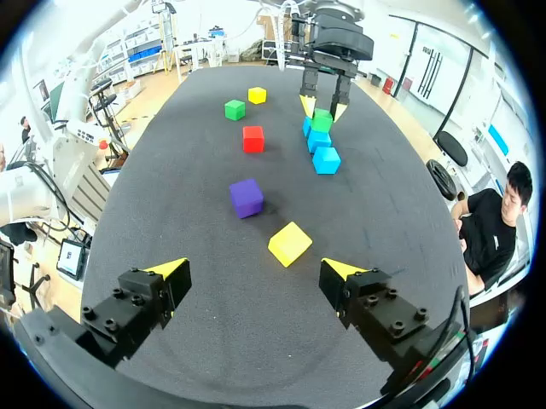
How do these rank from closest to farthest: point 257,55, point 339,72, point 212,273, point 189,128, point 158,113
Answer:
1. point 212,273
2. point 339,72
3. point 189,128
4. point 158,113
5. point 257,55

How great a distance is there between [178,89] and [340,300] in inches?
23.88

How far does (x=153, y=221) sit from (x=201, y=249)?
77mm

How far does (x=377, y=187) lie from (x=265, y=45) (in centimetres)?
354.4

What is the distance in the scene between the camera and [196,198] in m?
0.223

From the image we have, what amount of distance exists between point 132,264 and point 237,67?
0.709 m

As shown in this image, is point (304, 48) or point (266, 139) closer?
point (304, 48)

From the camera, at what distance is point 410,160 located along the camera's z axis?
31.1 cm

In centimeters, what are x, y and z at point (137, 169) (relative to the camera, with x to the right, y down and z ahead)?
(-20.7, -4.8, 24.8)

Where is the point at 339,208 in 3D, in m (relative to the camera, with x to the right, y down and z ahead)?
(0.104, 0.013, 0.226)

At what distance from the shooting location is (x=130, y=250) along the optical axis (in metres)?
0.174

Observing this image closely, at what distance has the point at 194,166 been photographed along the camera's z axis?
25.4 centimetres

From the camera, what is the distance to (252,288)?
0.546 feet

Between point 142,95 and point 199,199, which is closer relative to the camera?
point 199,199

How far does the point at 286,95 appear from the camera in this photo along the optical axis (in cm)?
41.1

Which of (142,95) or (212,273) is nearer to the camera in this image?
(212,273)

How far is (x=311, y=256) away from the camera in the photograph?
0.619 ft

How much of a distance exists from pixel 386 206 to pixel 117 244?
39.0 cm

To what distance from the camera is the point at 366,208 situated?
22.8 centimetres

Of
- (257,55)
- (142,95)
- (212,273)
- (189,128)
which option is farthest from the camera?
(257,55)

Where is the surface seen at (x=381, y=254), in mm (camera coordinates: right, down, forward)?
(156, 73, 189)

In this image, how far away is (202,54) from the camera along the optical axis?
2.720 meters

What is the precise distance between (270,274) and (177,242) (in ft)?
0.363
